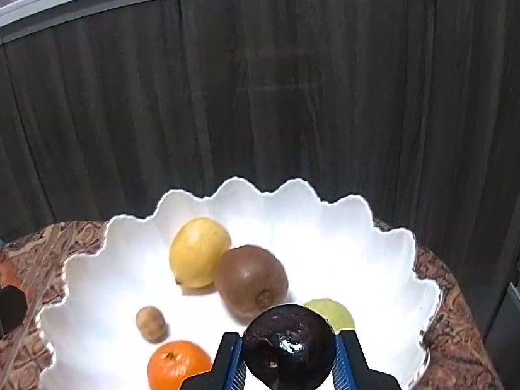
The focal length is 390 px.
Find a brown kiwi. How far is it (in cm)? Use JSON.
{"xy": [250, 286], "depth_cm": 28.6}
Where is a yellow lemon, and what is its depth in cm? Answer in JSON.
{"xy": [198, 251], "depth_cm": 31.7}
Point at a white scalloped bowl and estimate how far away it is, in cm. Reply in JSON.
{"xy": [92, 310], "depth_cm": 28.4}
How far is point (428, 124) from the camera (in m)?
0.68
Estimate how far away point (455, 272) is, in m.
0.59
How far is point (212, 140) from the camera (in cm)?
72.2
